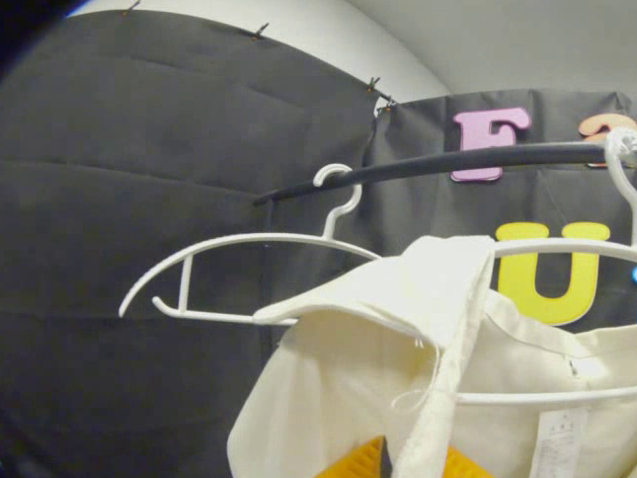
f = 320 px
pixel of the cream shirt	(351,383)
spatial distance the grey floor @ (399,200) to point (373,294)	Grey floor not visible
